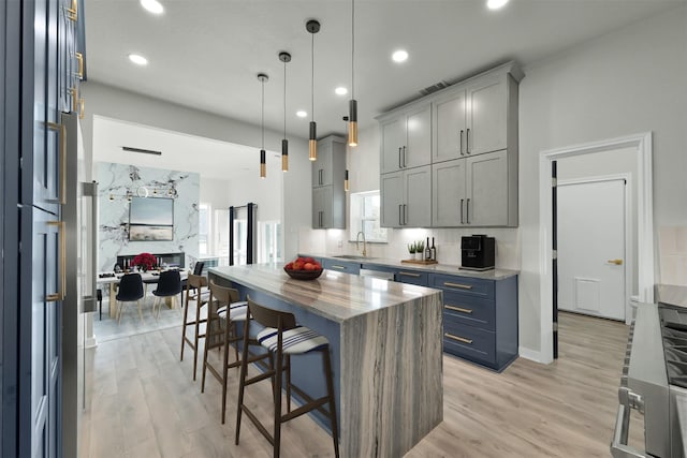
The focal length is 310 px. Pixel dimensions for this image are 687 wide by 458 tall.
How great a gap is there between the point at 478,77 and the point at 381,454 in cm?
355

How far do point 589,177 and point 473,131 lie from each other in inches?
110

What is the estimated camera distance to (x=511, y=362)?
314cm

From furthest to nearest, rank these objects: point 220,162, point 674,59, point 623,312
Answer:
point 220,162 → point 623,312 → point 674,59

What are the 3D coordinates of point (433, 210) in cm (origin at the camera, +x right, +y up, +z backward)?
(113, 23, -385)

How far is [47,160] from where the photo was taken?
2.92 ft

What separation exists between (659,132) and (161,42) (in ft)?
14.1

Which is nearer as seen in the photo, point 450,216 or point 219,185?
point 450,216

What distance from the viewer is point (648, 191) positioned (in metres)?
2.49

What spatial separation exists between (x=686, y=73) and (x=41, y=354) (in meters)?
4.09

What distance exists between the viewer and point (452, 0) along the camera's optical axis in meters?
2.30

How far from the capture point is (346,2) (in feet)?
7.65

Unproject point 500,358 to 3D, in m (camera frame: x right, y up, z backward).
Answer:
(1.53, -1.27, -2.99)

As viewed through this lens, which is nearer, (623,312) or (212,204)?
(623,312)

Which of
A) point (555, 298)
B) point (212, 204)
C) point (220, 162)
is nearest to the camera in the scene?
point (555, 298)

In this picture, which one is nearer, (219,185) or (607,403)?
(607,403)

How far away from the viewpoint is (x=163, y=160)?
6691 millimetres

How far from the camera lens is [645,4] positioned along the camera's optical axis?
236 centimetres

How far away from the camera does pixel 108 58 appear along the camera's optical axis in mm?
3031

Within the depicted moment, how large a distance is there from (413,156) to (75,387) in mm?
3812

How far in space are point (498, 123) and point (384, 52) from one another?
4.56 feet

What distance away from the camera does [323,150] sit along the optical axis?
554 centimetres

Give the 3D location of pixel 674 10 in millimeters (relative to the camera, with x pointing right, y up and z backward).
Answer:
(2593, 1715, -2400)
